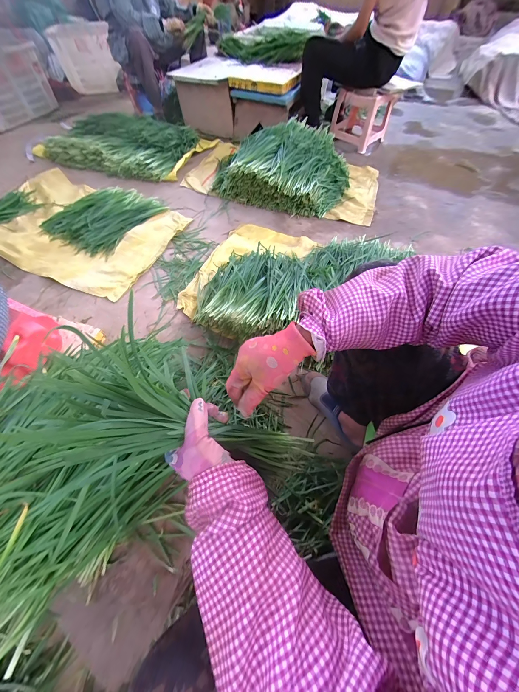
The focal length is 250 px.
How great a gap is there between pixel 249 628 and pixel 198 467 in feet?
0.435

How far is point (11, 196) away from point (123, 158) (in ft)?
1.759

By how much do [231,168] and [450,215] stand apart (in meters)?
1.061

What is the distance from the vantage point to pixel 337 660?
0.204 m

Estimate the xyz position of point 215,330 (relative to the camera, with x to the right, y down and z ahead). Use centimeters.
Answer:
(-14.7, -5.0, 82.0)

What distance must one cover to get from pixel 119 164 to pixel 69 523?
153.5cm

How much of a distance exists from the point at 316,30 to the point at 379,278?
5.776 ft

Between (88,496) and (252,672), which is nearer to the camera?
(252,672)

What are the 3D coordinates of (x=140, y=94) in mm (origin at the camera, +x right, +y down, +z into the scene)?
(-734, -1559, 1532)

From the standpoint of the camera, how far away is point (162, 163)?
1.306m

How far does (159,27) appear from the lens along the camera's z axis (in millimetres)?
1293

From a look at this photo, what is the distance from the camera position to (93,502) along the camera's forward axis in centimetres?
34.4

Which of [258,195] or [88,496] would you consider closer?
[88,496]

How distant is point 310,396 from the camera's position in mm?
678

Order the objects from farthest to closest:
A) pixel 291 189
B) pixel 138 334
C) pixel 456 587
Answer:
pixel 291 189 > pixel 138 334 > pixel 456 587

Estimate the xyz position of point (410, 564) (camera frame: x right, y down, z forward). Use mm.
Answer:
(147, 212, 241)

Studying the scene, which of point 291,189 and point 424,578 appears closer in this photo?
point 424,578

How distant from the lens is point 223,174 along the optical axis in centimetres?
116.7

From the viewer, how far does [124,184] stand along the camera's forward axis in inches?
49.37

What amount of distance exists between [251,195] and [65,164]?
104.6 cm

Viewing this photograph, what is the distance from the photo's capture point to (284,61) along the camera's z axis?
1322 mm

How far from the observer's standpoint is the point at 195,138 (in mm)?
1435

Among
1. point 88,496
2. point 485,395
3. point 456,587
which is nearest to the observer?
point 456,587
